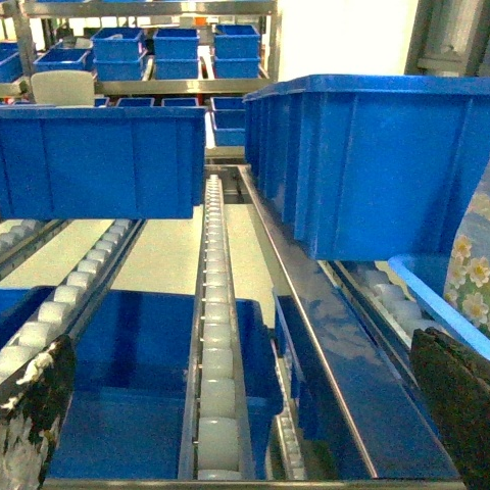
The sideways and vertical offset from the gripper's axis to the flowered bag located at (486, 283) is 181 millimetres right and 92 millimetres down.
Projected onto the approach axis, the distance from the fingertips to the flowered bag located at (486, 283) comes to 156 millimetres.
